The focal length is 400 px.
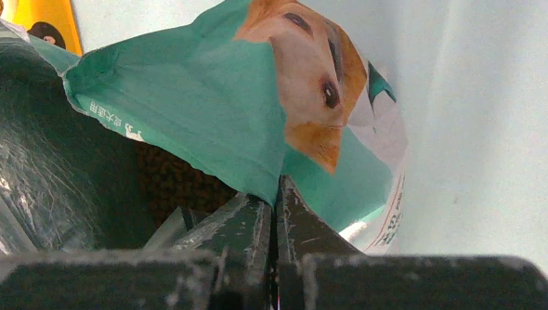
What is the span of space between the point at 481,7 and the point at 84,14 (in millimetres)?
511

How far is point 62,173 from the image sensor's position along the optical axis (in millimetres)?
165

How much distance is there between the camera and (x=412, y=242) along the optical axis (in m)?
0.439

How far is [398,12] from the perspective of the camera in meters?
0.478

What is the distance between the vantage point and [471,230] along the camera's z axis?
1.422 ft

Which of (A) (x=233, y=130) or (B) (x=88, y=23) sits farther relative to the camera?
(B) (x=88, y=23)

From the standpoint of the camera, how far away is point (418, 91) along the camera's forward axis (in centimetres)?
46.1

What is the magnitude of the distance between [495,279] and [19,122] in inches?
6.72

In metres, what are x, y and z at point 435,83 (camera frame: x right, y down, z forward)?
(0.187, -0.083, 0.460)

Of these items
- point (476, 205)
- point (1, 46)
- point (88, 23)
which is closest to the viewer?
point (1, 46)

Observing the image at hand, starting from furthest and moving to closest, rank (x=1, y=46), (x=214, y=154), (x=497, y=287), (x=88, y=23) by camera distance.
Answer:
1. (x=88, y=23)
2. (x=1, y=46)
3. (x=214, y=154)
4. (x=497, y=287)

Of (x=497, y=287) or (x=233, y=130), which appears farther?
(x=233, y=130)

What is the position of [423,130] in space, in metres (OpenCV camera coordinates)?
(0.170, -0.028, 0.454)

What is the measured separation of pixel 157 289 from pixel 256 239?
0.055 metres

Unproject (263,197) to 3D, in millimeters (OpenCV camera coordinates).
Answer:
(-3, 12, 117)

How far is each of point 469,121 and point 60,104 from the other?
42.1 centimetres

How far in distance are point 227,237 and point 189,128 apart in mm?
51

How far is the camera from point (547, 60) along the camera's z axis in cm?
44.8

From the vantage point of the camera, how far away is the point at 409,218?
44.3 cm

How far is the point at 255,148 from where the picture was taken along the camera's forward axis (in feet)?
0.423

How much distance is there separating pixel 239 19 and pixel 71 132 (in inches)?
3.45

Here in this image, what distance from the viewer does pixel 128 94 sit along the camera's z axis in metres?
0.136
